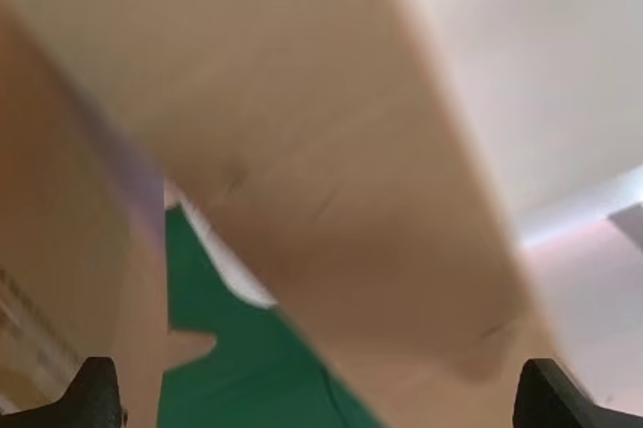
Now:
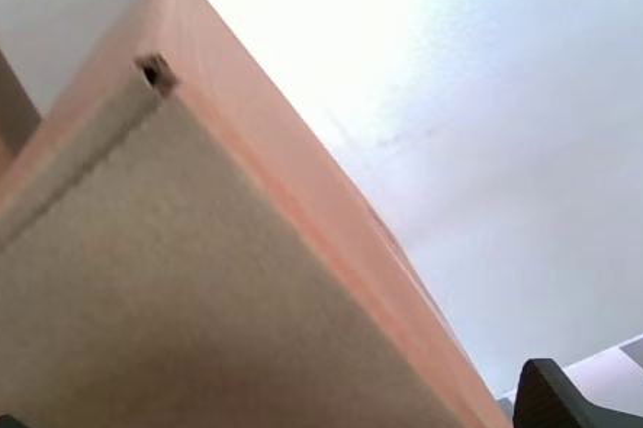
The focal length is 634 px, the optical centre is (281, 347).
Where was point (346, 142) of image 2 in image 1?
out of view
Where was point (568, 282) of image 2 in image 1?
[555, 110]
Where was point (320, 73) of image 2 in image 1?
out of view
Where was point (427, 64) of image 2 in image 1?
out of view
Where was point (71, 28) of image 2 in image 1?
out of view
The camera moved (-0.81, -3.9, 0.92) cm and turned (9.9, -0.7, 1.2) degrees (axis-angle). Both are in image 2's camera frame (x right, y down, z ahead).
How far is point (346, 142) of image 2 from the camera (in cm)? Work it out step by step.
In image 1: out of view, so can't triangulate
Depth by eye ≈ 29.7 cm
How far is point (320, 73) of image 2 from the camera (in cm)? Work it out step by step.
In image 1: out of view, so can't triangulate
Depth by eye ≈ 27.6 cm
